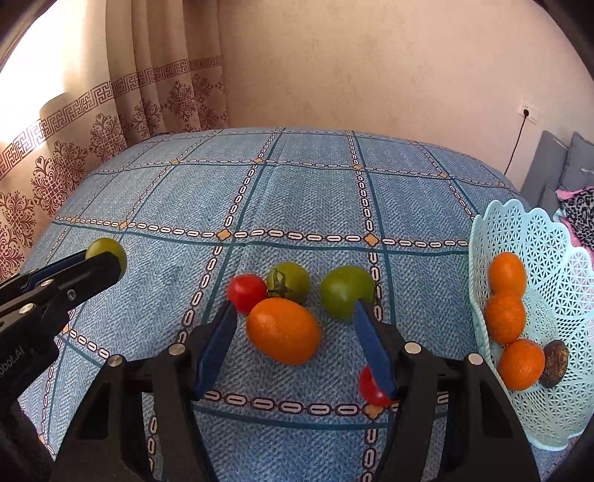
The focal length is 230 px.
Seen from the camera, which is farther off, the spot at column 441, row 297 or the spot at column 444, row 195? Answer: the spot at column 444, row 195
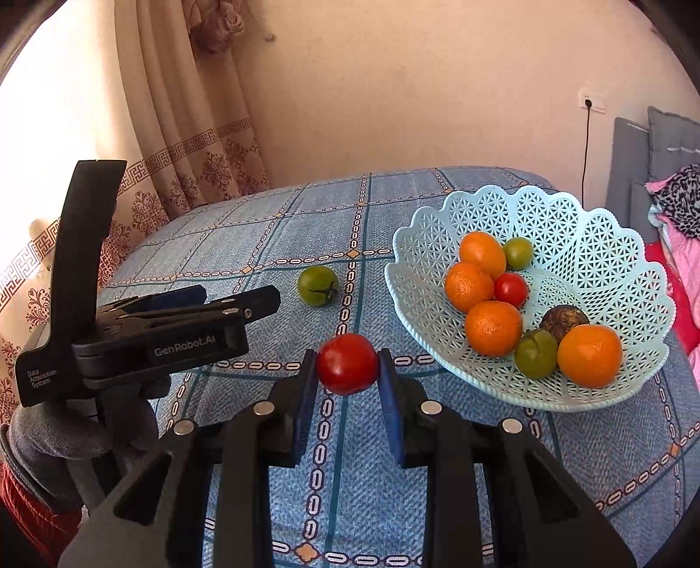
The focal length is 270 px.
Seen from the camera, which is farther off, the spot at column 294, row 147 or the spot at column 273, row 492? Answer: the spot at column 294, row 147
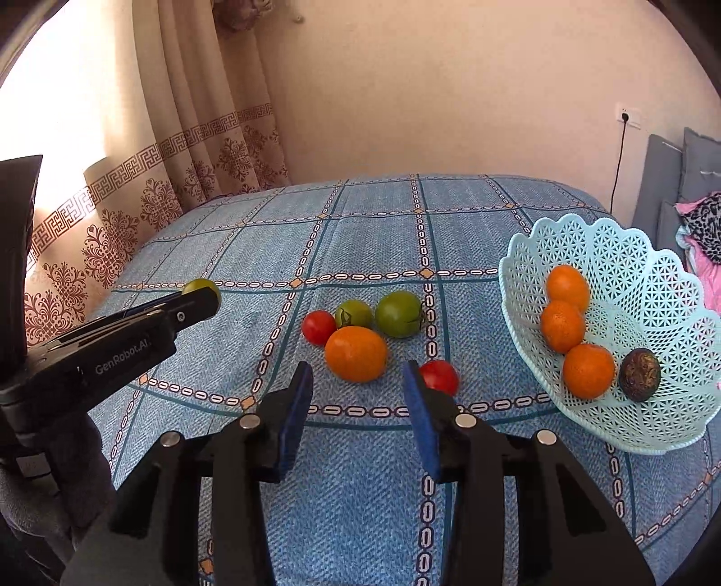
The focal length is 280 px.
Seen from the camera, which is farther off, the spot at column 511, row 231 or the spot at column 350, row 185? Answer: the spot at column 350, row 185
